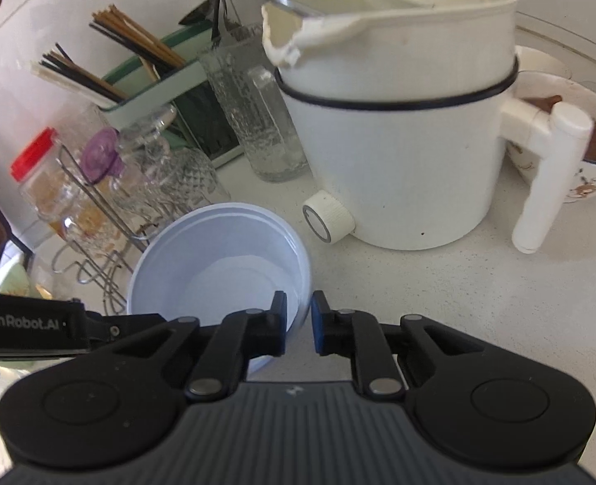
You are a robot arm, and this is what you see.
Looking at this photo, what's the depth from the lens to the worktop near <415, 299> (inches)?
Somewhere near 8.0 in.

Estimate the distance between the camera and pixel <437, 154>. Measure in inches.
5.7 in.

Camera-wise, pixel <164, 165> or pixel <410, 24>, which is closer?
The nearer one is pixel <410, 24>.

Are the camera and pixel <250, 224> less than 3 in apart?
nope

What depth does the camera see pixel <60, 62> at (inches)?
8.4 in from the camera.

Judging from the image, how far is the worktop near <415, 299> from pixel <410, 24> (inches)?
It comes to 6.8 in.

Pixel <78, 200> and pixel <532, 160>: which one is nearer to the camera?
The closer one is pixel <532, 160>.

